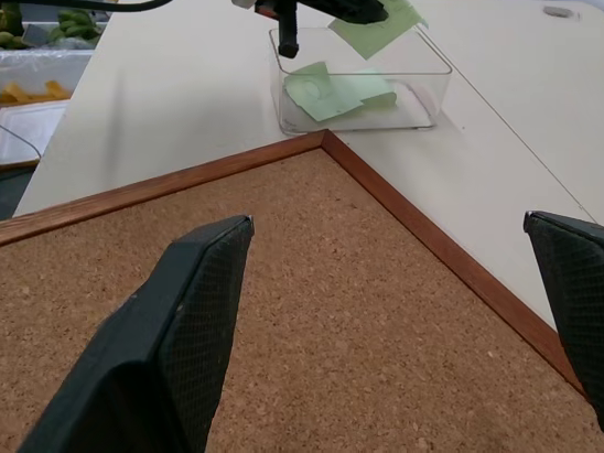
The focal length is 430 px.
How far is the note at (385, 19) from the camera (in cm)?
35.9
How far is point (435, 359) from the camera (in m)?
0.209
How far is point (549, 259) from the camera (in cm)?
9.3
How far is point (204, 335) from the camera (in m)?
0.070
